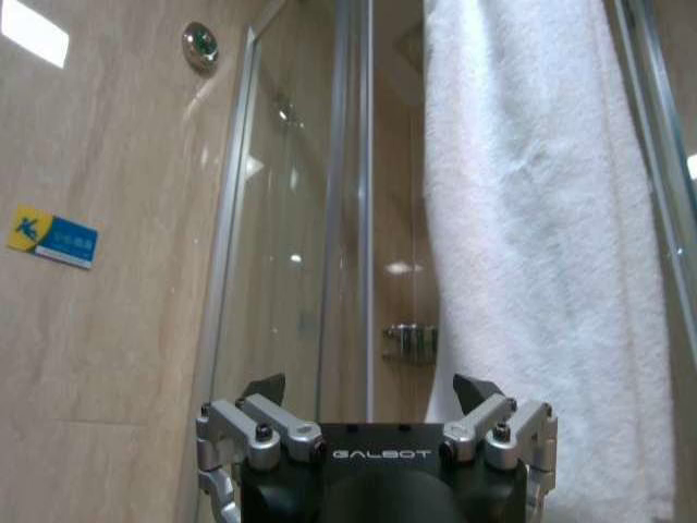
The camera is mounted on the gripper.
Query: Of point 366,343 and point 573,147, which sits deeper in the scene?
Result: point 366,343
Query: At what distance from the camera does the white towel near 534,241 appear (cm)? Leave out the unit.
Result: 42.3
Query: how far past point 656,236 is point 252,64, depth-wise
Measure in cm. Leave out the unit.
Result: 57.4
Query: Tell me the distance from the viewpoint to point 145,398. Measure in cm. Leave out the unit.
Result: 71.6
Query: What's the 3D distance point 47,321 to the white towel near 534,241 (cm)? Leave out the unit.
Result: 79.7
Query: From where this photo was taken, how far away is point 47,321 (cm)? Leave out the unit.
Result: 62.7
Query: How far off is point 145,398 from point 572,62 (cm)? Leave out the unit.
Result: 84.9
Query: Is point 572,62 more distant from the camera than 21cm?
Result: yep
